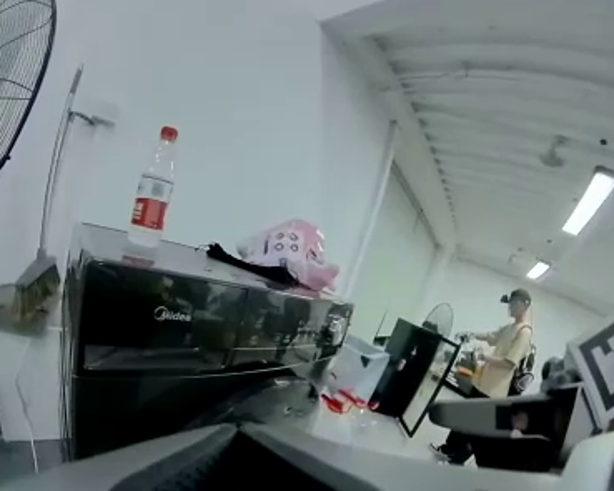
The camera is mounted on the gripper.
The estimated distance from the surface at column 167, row 97 to the machine at pixel column 183, row 337 is 98.0 cm.
Measured in 3D, the distance from the surface at column 60, row 215 to the surface at column 173, row 90 is 63.8 cm.
The machine at pixel column 183, row 337 appears at a camera distance of 26.4 cm.
The nearer to the camera, of the surface at column 390, row 323 and the surface at column 173, row 90, is the surface at column 173, row 90.
